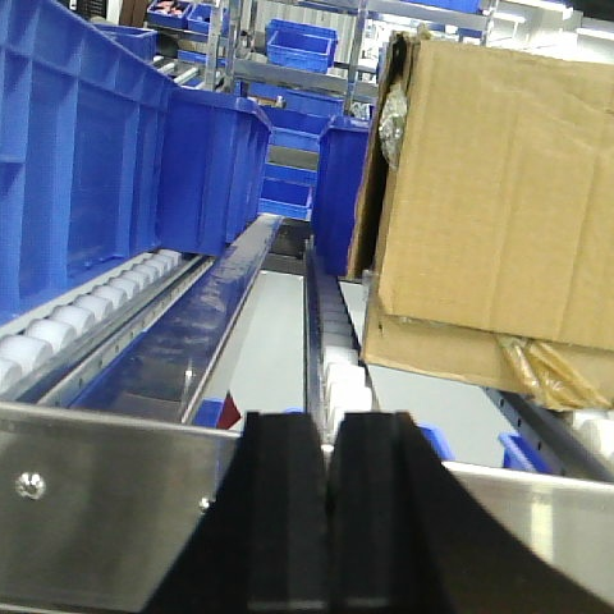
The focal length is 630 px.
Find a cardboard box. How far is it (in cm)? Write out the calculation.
Location: (545, 218)
Edges: (546, 406), (595, 64)
Apparent size = √((595 − 546)² + (406 − 64)²) = 345 px
Actual size ≈ 20.9 cm
Distance = focal length × actual size / apparent size = 630 × 20.9 / 345 = 38.2 cm
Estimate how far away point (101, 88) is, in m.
0.46
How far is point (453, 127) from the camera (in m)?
0.39
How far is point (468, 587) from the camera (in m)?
0.07
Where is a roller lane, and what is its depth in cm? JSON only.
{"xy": [111, 301], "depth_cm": 50.0}
